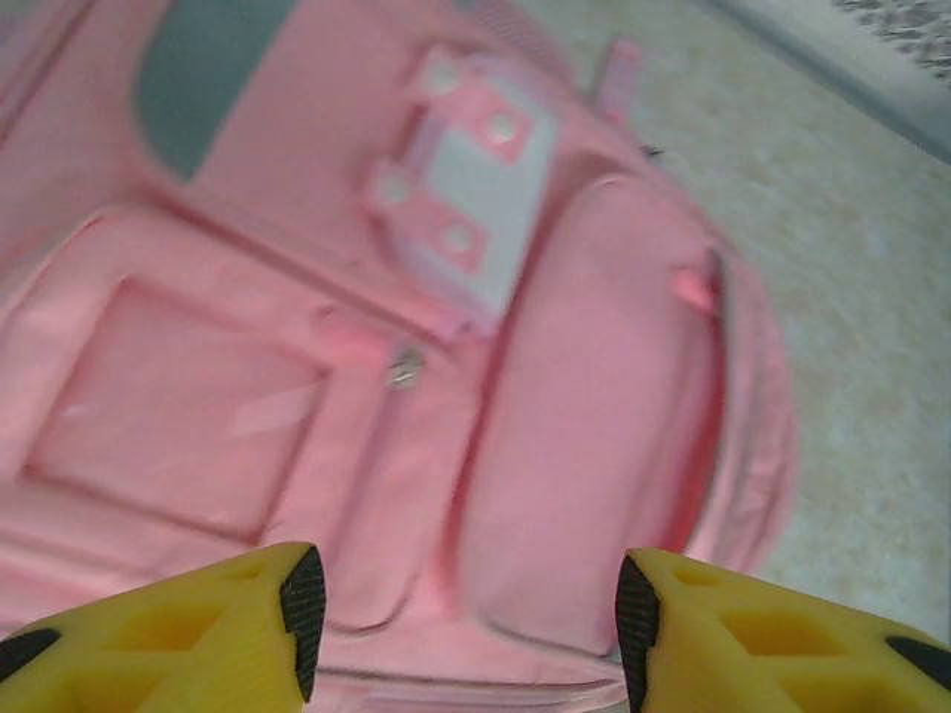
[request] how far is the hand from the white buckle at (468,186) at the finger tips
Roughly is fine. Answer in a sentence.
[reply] The Euclidean distance from the gripper fingertips to the white buckle at (468,186) is 7 inches.
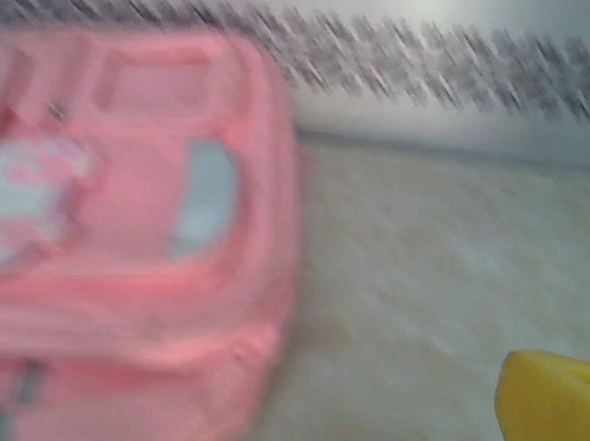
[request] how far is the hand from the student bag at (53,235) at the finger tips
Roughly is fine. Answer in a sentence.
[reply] The Euclidean distance from the gripper fingertips to the student bag at (53,235) is 8 inches.
